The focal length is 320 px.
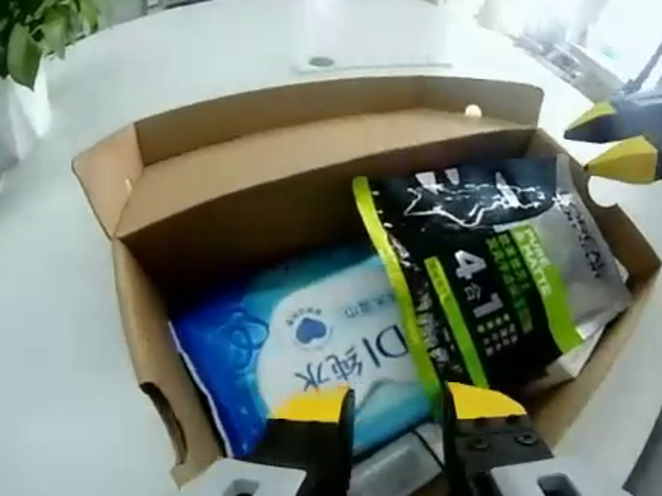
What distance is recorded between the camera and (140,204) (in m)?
0.144

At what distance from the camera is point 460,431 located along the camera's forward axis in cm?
7.4

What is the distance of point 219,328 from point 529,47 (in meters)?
2.966

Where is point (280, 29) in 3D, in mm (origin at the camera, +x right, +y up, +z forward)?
(-118, 404, 499)

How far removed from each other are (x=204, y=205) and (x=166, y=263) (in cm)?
3.5

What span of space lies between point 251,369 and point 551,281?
0.163 m

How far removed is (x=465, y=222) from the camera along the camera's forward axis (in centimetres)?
15.1

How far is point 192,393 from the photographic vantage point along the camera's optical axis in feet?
0.399

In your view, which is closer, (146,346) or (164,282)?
(146,346)

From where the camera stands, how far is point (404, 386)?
149 mm

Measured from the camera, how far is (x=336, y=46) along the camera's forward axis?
1.516ft

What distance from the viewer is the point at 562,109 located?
0.469 metres

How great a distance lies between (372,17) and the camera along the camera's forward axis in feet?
2.027

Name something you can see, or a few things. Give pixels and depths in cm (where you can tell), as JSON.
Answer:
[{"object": "soft blue-and-white plastic pack", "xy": [304, 355], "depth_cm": 15.6}, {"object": "large round white table", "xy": [22, 340]}, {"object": "black-and-green foil pouch", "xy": [486, 264], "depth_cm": 14.1}, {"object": "brown cardboard shoe box", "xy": [281, 173], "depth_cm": 14.2}]

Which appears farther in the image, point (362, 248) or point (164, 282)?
point (362, 248)

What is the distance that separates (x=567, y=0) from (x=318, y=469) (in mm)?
5206

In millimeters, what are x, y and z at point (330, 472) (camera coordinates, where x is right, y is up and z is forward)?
(-3, -53, 63)

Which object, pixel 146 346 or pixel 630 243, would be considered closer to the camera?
pixel 146 346
